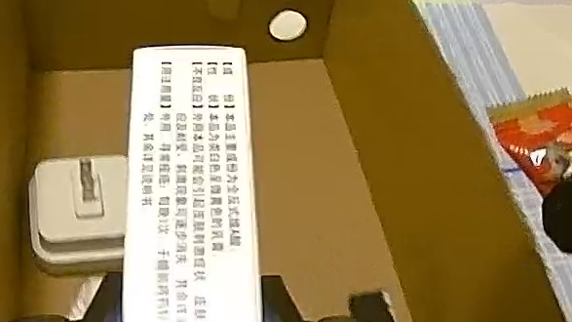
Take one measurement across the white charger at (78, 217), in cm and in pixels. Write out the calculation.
Physical size ≈ 6.4 cm
Edge pixels: (78, 157), (78, 272)
Size in pixels = 272 − 157 = 115 px
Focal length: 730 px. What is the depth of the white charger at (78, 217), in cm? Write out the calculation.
Depth = focal length × physical size / size in pixels = 730 × 6.4 / 115 = 40.6 cm
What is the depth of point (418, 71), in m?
0.356
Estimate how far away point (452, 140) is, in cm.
32.0
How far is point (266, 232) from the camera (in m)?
0.413
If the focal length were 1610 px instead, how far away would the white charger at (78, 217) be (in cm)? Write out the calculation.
Depth = focal length × physical size / size in pixels = 1610 × 6.4 / 115 = 89.6 cm
